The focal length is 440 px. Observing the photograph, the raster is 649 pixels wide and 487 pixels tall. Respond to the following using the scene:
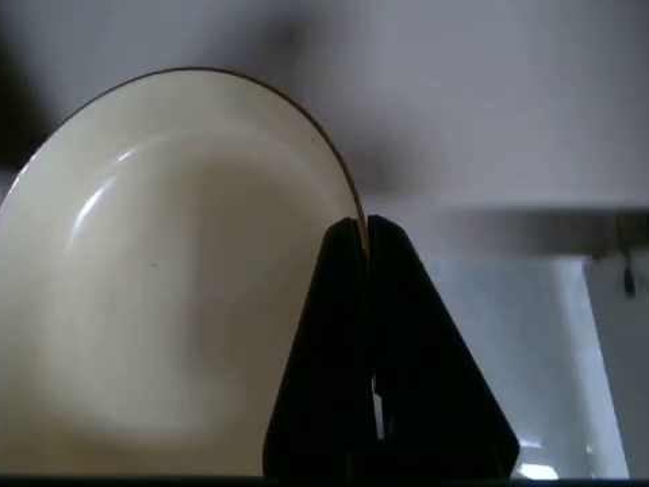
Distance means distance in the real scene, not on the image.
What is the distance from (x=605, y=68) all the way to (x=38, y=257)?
0.977 ft

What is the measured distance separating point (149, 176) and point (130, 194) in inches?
0.46

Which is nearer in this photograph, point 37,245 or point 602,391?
point 37,245

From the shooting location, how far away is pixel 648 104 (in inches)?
9.22

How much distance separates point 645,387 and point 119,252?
459mm

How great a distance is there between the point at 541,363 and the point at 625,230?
24.7 cm

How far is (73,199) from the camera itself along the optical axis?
0.191 meters

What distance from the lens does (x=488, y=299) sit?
2.026 feet

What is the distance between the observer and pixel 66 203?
190mm

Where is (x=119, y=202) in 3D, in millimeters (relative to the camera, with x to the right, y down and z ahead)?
(-88, -18, 192)

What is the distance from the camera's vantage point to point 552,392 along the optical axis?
0.581 m

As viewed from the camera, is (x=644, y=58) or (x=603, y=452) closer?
(x=644, y=58)

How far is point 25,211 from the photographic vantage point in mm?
182

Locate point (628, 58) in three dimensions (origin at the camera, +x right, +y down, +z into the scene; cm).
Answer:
(16.5, -10.1, 23.6)

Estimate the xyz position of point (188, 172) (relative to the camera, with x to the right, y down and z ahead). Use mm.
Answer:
(-56, -29, 182)

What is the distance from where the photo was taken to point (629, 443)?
45.9cm

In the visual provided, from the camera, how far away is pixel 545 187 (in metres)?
0.251

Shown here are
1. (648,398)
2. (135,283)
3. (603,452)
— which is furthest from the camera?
(603,452)

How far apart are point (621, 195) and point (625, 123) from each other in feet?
0.128

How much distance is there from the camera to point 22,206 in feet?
0.593

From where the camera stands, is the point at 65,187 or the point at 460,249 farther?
the point at 460,249

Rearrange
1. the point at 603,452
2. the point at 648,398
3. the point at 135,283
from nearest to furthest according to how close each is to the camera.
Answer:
the point at 135,283 → the point at 648,398 → the point at 603,452

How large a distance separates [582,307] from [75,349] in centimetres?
60.6
